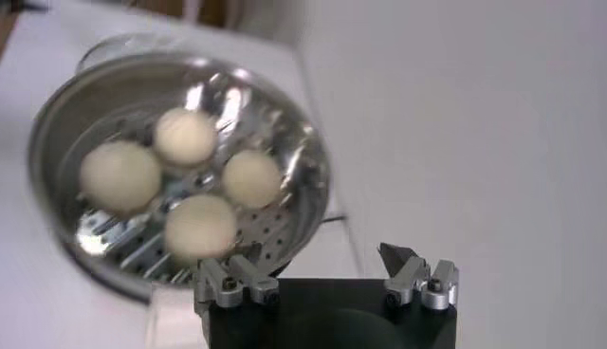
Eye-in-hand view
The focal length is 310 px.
the camera and the spot at <485, 156> more than 22 inches apart? Answer yes or no. -> no
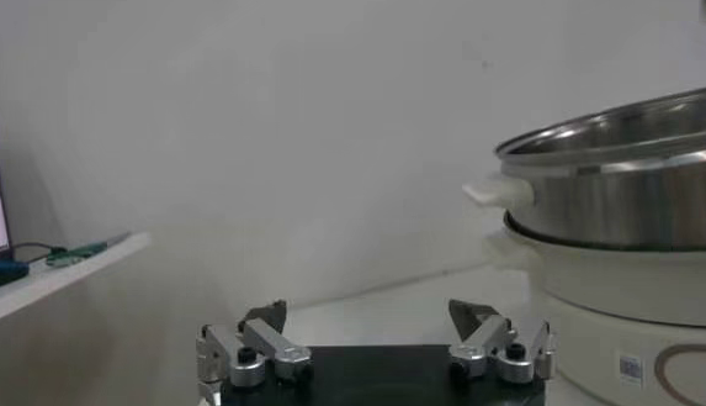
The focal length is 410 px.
the camera and the spot at <69, 170> more than 10 inches apart? Answer yes or no. -> yes
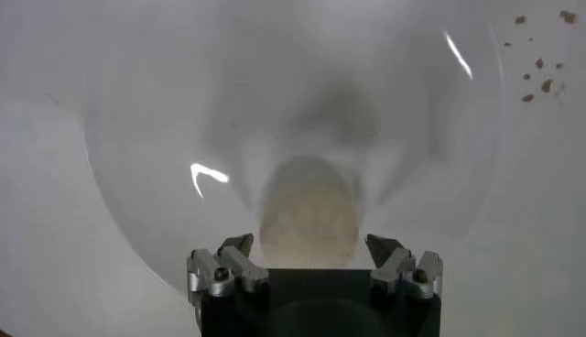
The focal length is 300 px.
the camera and the spot at <359, 115> more than 4 inches apart? Answer yes or no. -> yes
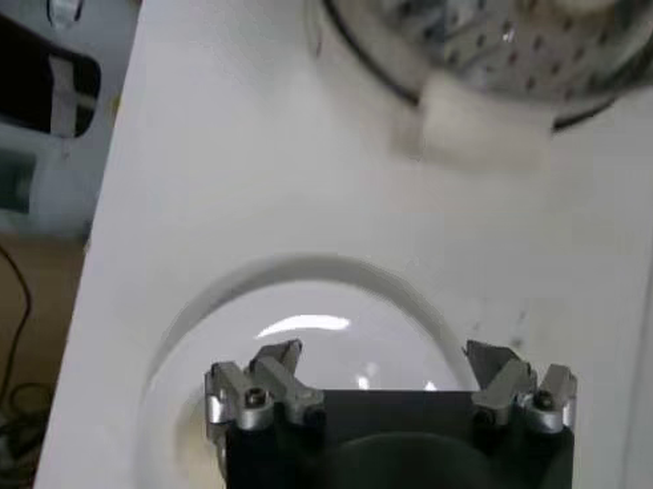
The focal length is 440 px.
the camera and the spot at <64, 278> more than 80 inches apart? Answer yes or no. -> no
